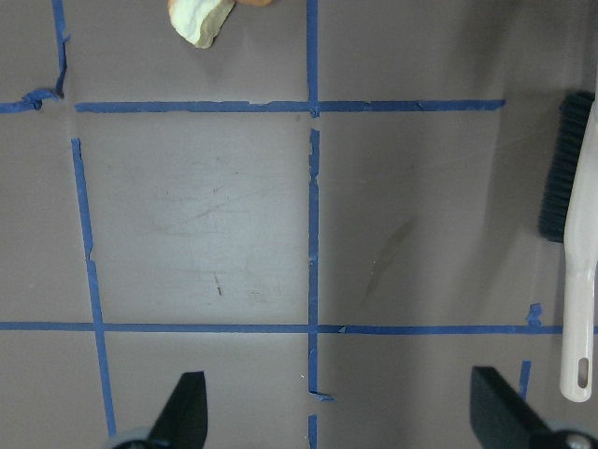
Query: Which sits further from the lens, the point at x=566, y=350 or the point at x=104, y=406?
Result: The more distant is the point at x=104, y=406.
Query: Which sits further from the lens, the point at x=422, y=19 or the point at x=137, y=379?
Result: The more distant is the point at x=137, y=379.
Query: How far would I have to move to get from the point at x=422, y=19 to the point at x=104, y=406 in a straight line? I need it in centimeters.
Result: They're about 54.3 cm apart.
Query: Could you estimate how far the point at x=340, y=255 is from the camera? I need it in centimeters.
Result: 45.9 cm.
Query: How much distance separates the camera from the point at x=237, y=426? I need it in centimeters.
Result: Depth: 51.5 cm.
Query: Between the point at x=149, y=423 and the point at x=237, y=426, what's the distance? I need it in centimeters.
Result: approx 10.6 cm
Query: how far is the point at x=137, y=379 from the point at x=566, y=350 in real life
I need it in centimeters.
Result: Roughly 44.9 cm.
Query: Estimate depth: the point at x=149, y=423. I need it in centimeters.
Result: 51.6 cm, roughly.
